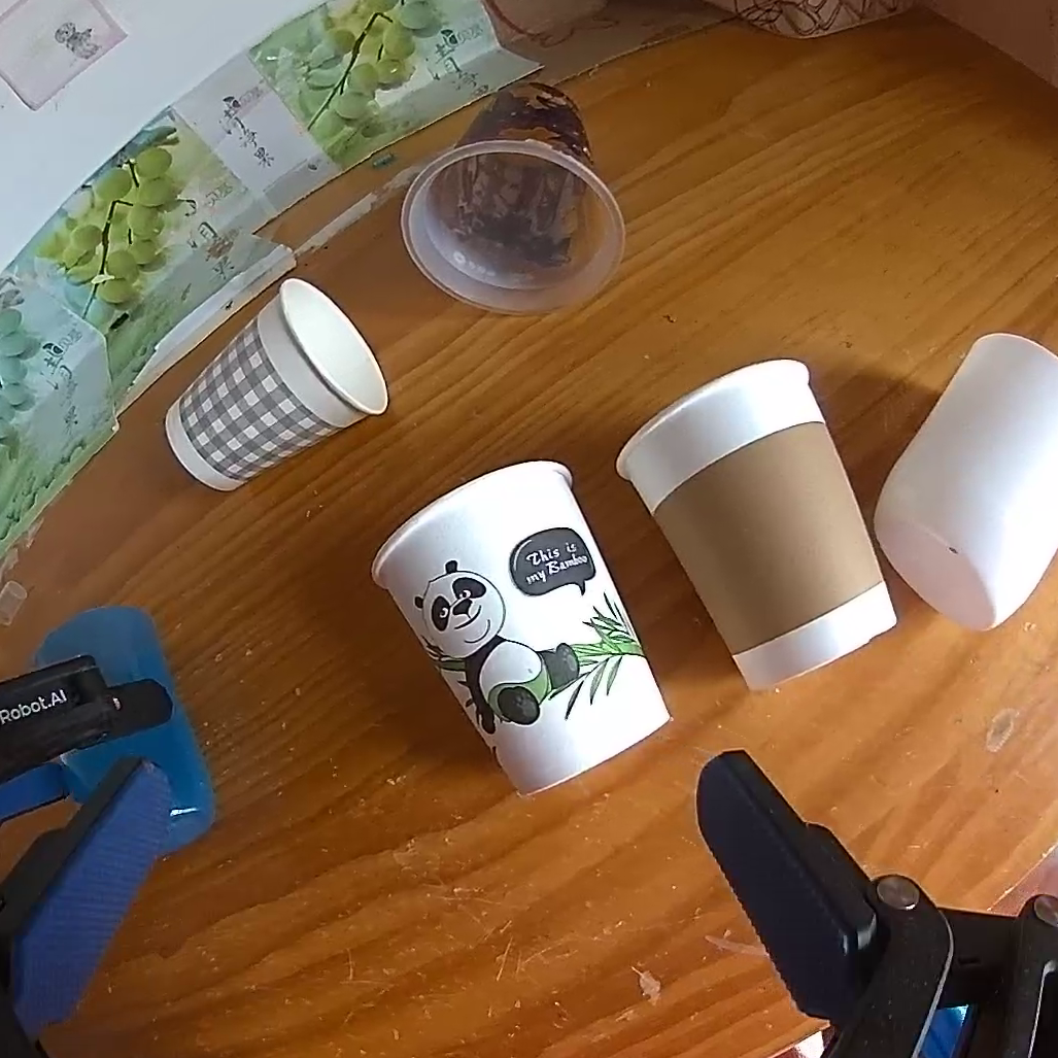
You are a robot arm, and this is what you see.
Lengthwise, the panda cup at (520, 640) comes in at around 3.4 inches.
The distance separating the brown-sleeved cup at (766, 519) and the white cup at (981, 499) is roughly 2.9 inches.
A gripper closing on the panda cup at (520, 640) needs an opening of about 2.3 inches.
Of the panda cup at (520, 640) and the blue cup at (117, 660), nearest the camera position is the panda cup.
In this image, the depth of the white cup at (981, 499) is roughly 5.2 inches.
